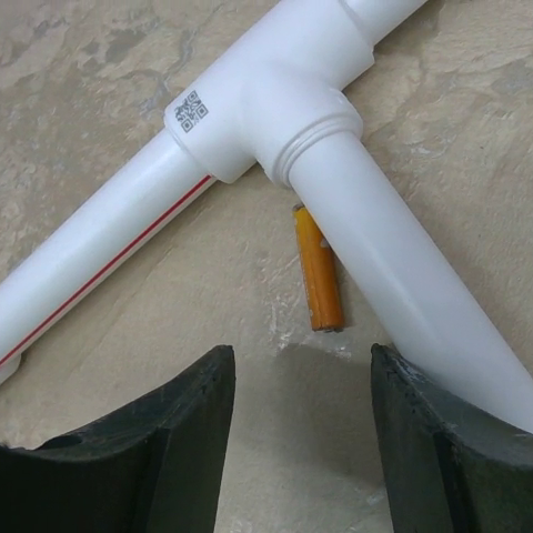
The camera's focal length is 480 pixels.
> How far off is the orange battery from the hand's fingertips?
approx. 3.4 cm
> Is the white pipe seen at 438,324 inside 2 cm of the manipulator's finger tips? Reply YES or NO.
NO
